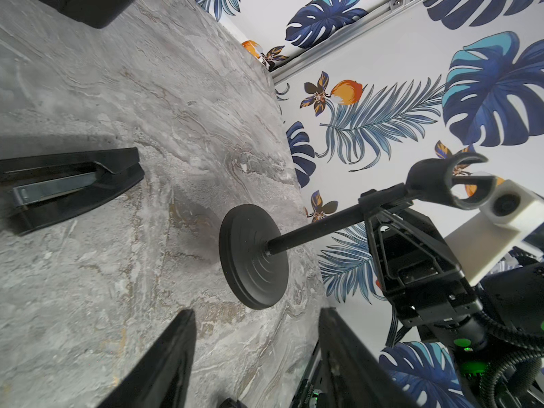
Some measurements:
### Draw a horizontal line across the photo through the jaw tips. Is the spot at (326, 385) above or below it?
below

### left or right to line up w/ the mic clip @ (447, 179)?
right

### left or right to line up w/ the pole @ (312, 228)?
right

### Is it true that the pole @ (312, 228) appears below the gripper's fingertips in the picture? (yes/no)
no

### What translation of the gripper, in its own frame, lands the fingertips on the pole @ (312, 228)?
right by 57 mm / down by 56 mm / forward by 142 mm

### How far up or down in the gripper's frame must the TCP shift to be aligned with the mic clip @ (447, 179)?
up by 20 mm

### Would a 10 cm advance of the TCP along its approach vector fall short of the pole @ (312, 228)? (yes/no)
yes

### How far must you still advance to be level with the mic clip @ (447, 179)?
about 91 mm

